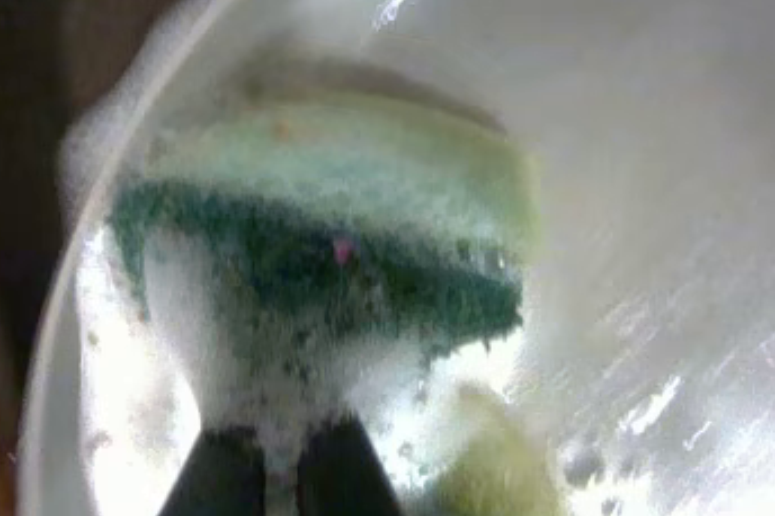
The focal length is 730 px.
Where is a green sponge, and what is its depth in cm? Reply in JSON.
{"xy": [345, 192], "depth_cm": 9.0}
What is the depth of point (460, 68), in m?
0.096
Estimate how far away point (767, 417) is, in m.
0.094
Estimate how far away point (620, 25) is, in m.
0.093
